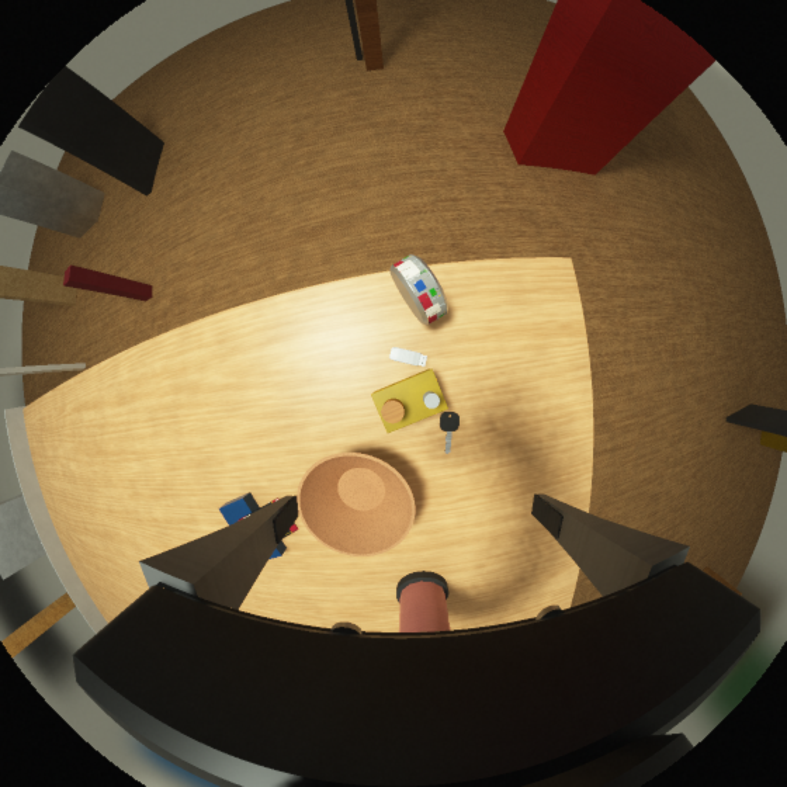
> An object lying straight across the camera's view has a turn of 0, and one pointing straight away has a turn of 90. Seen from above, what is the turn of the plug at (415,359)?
13°.
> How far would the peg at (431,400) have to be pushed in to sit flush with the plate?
1 inch.
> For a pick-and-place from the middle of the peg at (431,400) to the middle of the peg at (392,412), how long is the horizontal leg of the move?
2 inches.
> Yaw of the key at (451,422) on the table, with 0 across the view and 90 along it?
87°.
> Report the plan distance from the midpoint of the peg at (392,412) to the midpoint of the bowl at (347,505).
5 inches.
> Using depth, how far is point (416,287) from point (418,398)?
5 inches.
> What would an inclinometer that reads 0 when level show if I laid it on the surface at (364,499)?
0°.
